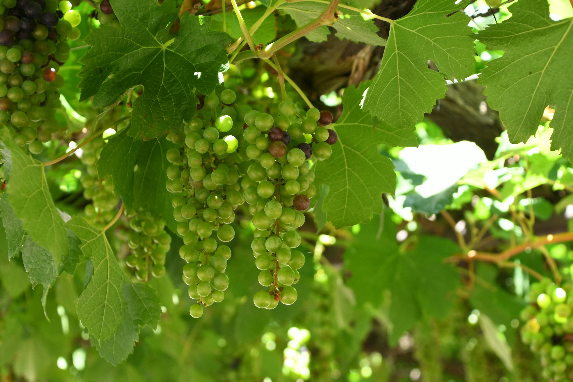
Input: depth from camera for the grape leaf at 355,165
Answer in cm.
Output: 46.2 cm
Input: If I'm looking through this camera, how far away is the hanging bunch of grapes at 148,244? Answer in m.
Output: 0.495 m
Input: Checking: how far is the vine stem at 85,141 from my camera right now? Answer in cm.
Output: 43.7 cm
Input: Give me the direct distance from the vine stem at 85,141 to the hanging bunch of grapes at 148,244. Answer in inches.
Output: 4.2 in
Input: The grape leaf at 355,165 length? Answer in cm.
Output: 11.1 cm
